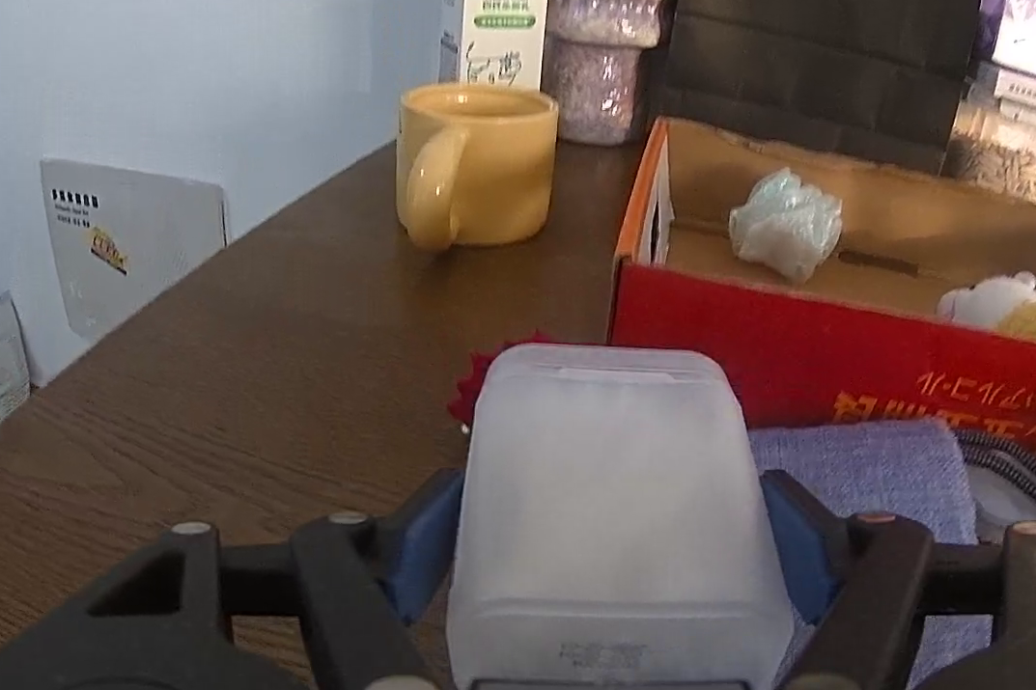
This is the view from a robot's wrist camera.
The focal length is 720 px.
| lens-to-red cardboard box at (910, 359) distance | 9.9 in. |
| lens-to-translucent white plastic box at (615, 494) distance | 4.6 in. |
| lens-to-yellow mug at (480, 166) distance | 15.3 in. |
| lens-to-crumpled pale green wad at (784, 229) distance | 15.9 in. |
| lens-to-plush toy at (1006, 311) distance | 12.6 in. |
